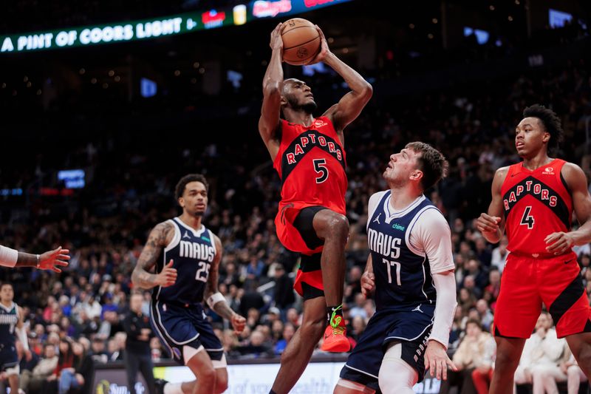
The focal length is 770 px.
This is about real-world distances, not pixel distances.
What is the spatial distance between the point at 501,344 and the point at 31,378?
36.2ft

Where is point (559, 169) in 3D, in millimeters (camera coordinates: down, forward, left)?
(-218, 6109, -2104)

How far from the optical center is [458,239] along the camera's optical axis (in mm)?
14695

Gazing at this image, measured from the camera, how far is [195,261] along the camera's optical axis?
7820 mm

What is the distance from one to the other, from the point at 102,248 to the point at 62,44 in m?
8.07

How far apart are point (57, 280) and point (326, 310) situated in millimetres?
17568

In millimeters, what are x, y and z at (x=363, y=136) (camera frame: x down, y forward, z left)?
(-1939, 24547, -2187)

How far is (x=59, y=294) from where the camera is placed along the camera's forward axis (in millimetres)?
19969

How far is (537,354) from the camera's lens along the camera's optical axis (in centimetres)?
1002

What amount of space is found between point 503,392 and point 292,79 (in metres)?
3.03

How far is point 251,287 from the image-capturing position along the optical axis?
16094 millimetres

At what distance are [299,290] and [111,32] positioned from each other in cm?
2254

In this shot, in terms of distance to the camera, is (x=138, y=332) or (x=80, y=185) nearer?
(x=138, y=332)

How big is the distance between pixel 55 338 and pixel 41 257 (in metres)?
9.16

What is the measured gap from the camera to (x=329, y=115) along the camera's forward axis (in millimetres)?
6363

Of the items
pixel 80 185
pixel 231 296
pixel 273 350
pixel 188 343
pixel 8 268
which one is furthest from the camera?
pixel 80 185

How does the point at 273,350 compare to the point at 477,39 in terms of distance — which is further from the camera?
the point at 477,39

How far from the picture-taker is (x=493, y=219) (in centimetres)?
584

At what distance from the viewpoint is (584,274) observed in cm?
1090

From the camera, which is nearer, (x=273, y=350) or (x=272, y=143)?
(x=272, y=143)

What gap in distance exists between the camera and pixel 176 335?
7.41 metres

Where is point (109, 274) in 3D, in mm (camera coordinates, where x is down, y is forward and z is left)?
(2103, 20797, 5038)

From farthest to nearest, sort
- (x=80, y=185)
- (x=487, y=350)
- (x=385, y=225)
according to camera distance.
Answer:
1. (x=80, y=185)
2. (x=487, y=350)
3. (x=385, y=225)
